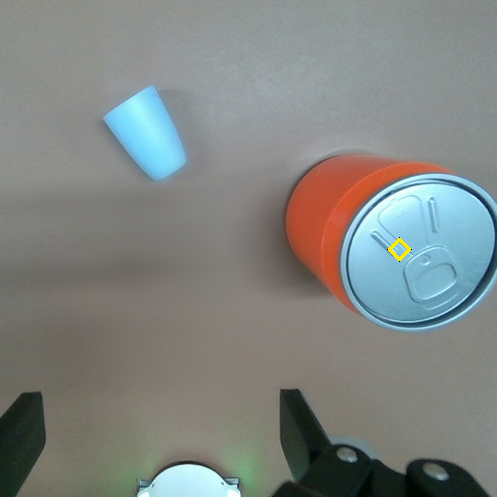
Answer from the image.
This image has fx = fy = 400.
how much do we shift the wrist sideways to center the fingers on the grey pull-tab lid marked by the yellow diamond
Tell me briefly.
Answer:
Just about 0.222 meters to the right.
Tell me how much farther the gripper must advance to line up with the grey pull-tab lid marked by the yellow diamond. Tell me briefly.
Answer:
That'd be 0.235 meters.
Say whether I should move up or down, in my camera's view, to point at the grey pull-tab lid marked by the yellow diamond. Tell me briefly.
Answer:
Shift up.
